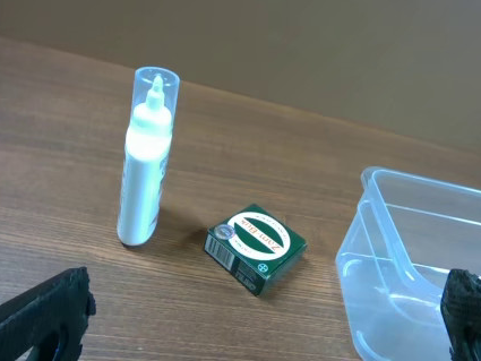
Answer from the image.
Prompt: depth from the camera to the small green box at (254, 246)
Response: 29.8 centimeters

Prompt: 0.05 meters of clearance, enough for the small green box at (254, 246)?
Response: No

